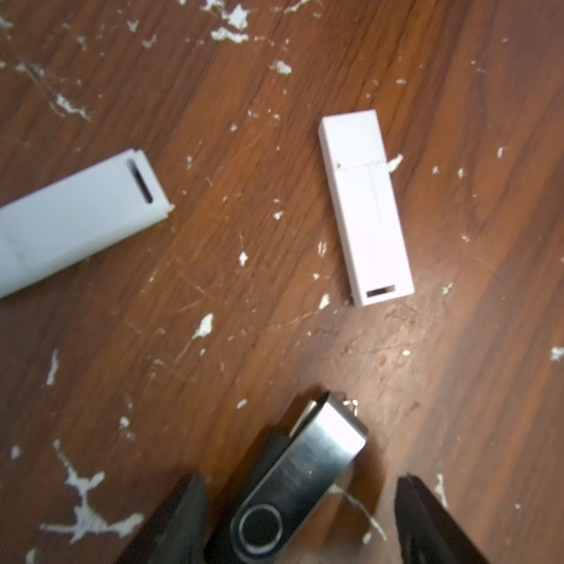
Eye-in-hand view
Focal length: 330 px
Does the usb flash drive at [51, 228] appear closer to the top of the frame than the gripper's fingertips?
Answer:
Yes.
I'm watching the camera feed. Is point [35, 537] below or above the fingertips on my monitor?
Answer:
Below.
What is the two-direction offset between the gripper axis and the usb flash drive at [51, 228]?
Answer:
6.7 centimeters left and 6.3 centimeters up.
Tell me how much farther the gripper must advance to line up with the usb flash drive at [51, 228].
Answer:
2.2 centimeters.
